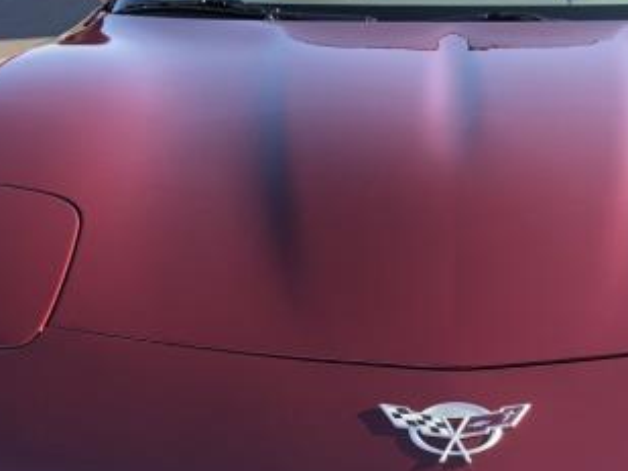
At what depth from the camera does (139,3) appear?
9.18ft

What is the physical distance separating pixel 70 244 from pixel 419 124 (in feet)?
1.89

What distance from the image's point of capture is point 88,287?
1668mm

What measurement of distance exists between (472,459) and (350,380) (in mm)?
192

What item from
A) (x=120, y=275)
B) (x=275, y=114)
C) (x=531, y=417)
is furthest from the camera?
(x=275, y=114)

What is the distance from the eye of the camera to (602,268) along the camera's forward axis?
1.58m

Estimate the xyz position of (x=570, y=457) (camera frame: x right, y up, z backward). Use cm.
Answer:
(29, -26, -134)

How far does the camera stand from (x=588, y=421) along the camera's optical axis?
137cm

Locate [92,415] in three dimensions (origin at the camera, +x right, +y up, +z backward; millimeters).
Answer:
(-265, -218, -1474)

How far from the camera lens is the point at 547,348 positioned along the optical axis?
1463 millimetres

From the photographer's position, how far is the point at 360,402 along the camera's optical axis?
4.66 ft

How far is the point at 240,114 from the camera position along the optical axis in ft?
6.63

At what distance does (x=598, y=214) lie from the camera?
66.2 inches

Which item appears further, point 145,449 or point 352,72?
point 352,72

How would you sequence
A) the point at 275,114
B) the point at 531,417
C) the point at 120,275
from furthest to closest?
the point at 275,114
the point at 120,275
the point at 531,417

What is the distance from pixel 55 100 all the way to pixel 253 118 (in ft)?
1.17

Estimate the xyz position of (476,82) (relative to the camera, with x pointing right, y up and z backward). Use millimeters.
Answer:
(285, 269, -2090)

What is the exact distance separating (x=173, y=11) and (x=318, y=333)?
136 cm

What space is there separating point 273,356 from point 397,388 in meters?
0.17

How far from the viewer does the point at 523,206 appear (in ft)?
5.57

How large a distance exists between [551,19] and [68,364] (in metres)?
1.44

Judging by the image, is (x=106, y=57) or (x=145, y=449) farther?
(x=106, y=57)

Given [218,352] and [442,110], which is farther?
[442,110]
